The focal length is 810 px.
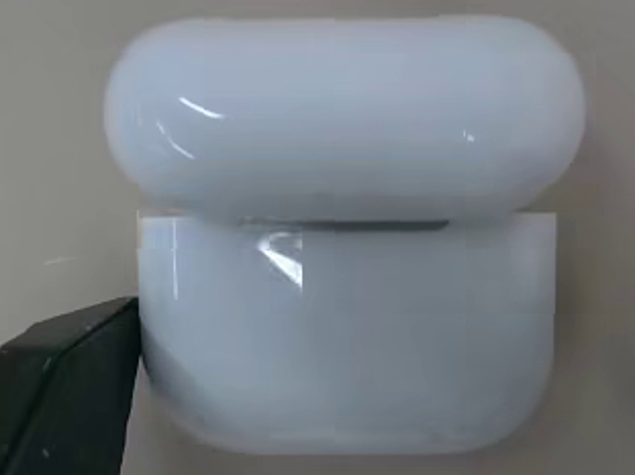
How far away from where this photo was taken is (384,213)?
0.085 m

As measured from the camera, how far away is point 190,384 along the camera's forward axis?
3.52 inches

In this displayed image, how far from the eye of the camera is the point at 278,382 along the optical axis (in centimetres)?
8.8

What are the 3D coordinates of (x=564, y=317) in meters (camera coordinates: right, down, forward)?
(0.033, 0.011, 0.105)

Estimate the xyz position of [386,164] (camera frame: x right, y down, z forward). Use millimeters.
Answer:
(7, -7, 80)

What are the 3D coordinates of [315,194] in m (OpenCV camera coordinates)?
(0.000, -0.004, 0.082)

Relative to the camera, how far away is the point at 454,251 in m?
0.087

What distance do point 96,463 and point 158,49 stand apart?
0.043 m

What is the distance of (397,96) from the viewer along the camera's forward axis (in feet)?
0.260

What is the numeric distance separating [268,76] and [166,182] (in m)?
0.015

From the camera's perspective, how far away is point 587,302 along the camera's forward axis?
0.347ft

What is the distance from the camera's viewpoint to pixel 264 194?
3.25 inches

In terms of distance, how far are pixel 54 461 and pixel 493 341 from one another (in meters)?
0.046

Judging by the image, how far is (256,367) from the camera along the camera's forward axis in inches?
3.46

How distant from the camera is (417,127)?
0.260ft

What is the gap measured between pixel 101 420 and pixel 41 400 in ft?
0.048
